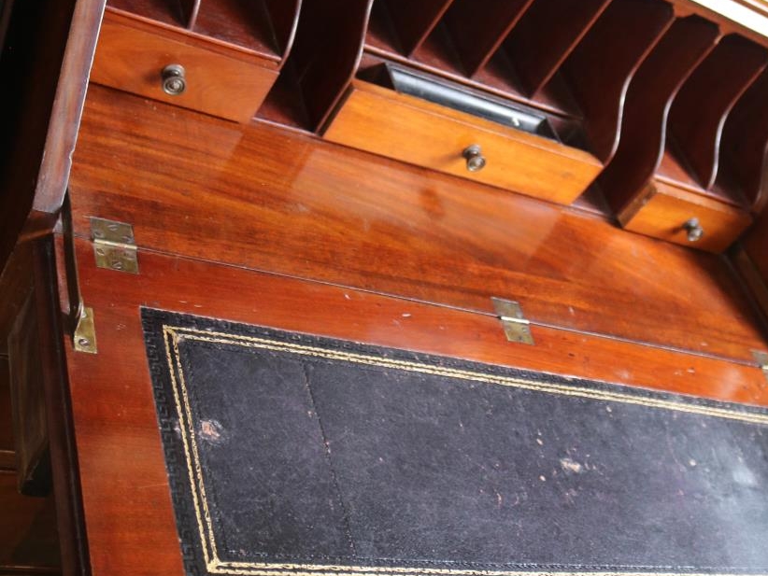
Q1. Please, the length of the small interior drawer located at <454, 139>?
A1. around 0.26 metres

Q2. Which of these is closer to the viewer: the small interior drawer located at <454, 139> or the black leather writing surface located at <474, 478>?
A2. the black leather writing surface

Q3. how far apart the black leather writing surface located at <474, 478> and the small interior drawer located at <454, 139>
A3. around 0.39 metres

